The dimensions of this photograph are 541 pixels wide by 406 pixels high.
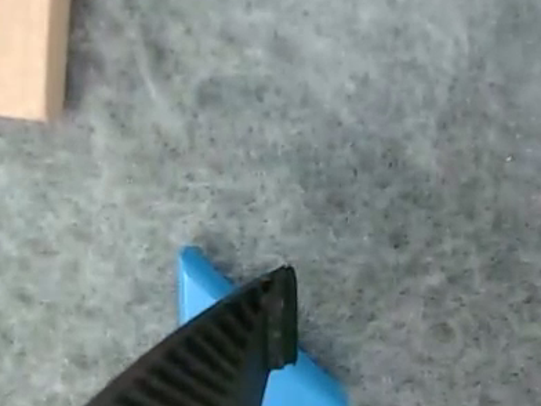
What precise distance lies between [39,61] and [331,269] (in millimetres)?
71

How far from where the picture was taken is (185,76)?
12.9 centimetres

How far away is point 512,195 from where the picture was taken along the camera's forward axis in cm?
13.0

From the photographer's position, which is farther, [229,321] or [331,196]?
[331,196]

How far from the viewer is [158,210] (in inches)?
5.34

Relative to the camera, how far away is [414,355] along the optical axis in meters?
0.140

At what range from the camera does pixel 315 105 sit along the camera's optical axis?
0.128 metres

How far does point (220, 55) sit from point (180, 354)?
60 millimetres

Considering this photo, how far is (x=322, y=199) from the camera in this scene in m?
0.133

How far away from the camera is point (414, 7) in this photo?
4.82 inches

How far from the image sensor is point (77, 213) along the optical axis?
0.449 feet

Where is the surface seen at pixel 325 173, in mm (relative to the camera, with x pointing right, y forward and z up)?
(11, 131, 6)

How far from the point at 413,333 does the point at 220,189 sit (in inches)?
2.10

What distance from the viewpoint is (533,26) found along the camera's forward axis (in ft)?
0.399

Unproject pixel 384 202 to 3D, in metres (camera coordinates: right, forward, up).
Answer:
(0.024, 0.132, 0.000)

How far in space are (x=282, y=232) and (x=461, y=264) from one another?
40 millimetres

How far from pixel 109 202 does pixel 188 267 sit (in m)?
0.022

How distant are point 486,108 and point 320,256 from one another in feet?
0.153

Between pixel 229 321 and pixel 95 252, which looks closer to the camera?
pixel 229 321

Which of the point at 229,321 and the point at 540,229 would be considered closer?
the point at 229,321

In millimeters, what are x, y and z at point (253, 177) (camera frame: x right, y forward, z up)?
(-4, 133, 5)
